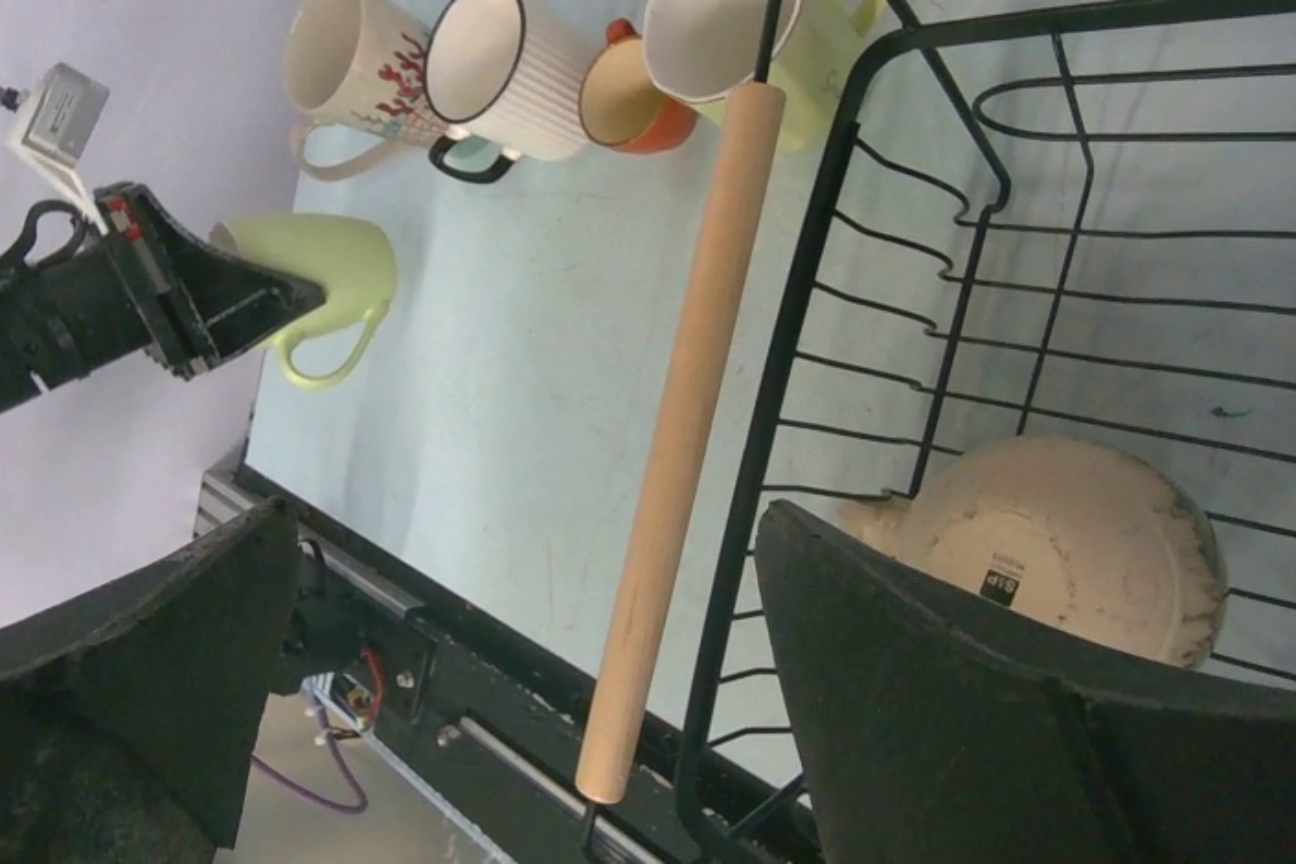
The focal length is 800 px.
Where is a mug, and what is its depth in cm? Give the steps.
Pixel: (508, 59)
Edges: (427, 82), (579, 82)
Span in the image = 579 - 427 = 152 px
Physical span ≈ 10.2 cm
Distance from the camera = focal length · physical span / span in the image = 800 · 10.2 / 152 = 53.7 cm
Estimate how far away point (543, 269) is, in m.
0.570
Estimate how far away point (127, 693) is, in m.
0.084
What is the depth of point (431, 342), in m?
0.648
